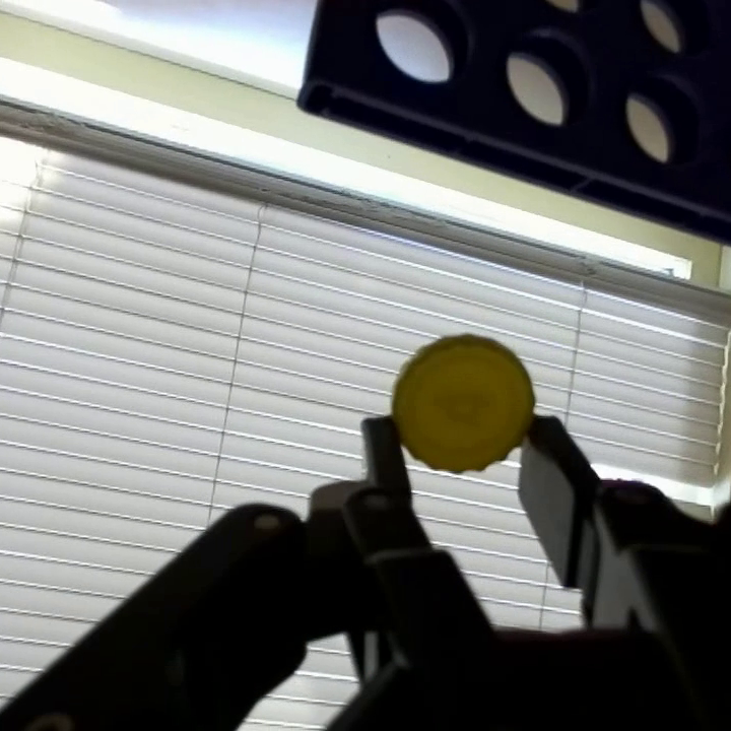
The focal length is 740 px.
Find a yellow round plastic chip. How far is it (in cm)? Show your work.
Location: (464, 392)
Opposite edges: (392, 403), (534, 403)
Size in pixels = 534 − 392 = 142 px
Real size ≈ 3.0 cm
Depth = focal length × real size / size in pixels = 740 × 3.0 / 142 = 15.6 cm
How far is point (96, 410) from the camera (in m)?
0.612
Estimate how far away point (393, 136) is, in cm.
19.0
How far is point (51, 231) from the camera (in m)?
0.618
